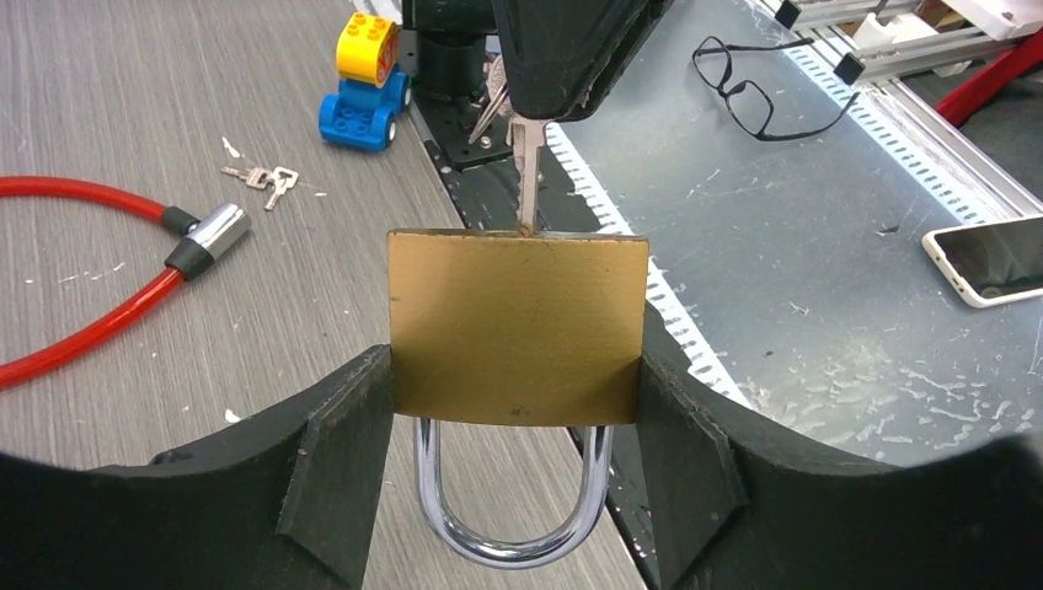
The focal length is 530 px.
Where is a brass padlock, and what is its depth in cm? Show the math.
Position in the image: (519, 306)
Edges: (391, 325), (642, 332)
Apparent size = sqrt((642 - 391)**2 + (332 - 325)**2) = 251 px
Actual size ~ 6.4 cm
Distance from the camera = focal length * actual size / apparent size = 530 * 6.4 / 251 = 13.5 cm
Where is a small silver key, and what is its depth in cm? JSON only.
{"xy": [284, 175], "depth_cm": 42.4}
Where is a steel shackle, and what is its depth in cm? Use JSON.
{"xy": [497, 553], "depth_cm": 15.4}
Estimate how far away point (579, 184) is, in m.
0.468
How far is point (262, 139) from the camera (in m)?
0.443
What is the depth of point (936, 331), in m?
0.441
